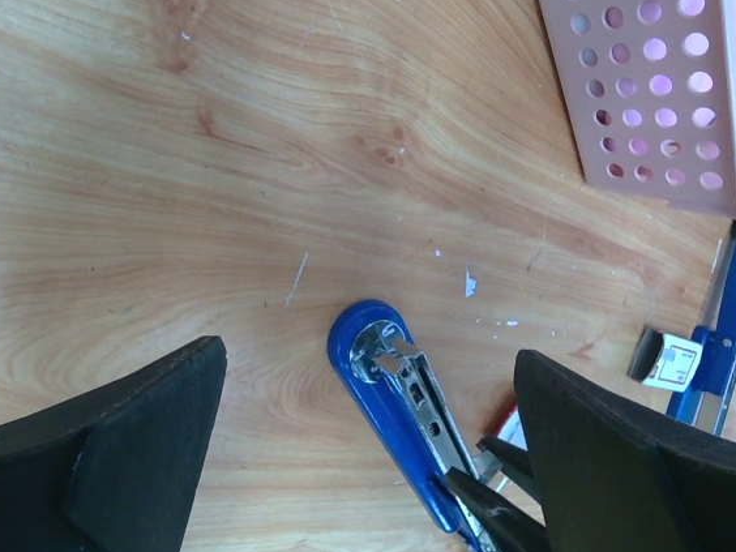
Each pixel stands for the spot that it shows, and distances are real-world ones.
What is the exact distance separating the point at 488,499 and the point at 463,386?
98mm

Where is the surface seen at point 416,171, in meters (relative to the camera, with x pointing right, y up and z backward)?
(0.021, 0.045, -0.222)

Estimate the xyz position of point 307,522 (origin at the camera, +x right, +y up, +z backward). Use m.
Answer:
(-0.028, -0.115, -0.234)

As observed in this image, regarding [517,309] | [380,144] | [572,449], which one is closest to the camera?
[572,449]

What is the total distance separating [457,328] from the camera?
25.6cm

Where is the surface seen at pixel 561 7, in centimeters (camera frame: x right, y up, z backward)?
(8.4, 11.7, -22.3)

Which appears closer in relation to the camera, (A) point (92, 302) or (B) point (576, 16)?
(A) point (92, 302)

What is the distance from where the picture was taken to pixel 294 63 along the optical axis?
0.603 ft

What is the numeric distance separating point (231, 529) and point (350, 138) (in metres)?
0.17

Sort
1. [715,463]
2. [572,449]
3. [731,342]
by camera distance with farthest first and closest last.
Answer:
[731,342]
[572,449]
[715,463]

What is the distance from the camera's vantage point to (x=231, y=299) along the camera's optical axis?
191mm

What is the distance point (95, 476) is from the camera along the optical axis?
0.263ft

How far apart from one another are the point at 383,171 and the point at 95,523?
0.17m

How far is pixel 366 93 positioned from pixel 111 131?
3.68 inches

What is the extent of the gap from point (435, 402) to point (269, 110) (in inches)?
5.35

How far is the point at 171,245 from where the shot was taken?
175mm

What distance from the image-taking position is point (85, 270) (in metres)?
0.16

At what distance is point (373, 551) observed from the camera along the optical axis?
0.856 ft

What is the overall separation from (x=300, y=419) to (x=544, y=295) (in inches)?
6.10

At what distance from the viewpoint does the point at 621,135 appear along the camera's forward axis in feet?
0.79

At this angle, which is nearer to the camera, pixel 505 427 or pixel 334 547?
pixel 334 547

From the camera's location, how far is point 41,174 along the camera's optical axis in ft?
0.50
